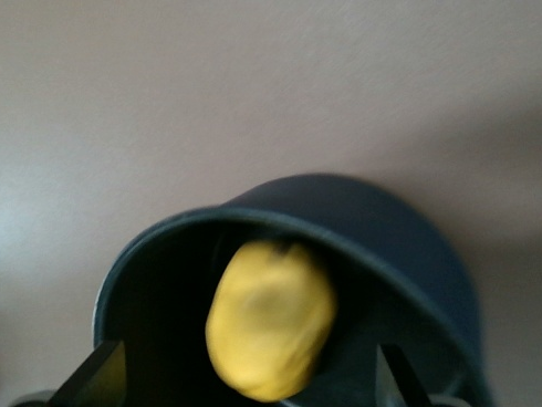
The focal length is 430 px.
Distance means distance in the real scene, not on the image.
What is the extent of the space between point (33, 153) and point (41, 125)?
0.023 metres

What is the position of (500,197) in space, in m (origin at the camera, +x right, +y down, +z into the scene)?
(0.103, -0.003, 0.187)

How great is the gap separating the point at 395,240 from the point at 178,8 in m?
0.166

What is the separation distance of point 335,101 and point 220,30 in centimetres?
7.2

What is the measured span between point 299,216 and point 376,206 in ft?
0.176

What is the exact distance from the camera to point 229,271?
0.204 meters

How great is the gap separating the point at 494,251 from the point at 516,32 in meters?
0.095

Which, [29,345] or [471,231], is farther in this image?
[29,345]

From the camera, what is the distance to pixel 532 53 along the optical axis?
16.8 centimetres

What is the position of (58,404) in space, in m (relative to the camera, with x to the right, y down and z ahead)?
(-0.057, 0.053, 0.115)

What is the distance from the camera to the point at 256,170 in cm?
23.6

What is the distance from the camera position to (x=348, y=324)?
9.02 inches

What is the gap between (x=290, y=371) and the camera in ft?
0.643

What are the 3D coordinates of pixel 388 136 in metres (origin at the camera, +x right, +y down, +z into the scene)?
(0.056, -0.032, 0.201)

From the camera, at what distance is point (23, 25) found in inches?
10.94

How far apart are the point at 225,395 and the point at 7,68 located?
10.23 inches

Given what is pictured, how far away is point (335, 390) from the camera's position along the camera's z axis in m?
0.245

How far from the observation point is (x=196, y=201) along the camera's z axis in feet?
0.850

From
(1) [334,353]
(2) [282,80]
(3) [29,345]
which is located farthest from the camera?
(3) [29,345]

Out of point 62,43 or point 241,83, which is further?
point 62,43

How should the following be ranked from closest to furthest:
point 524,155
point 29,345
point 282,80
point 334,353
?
point 524,155, point 282,80, point 334,353, point 29,345

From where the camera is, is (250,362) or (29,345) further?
(29,345)

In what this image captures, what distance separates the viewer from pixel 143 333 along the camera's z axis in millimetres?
220
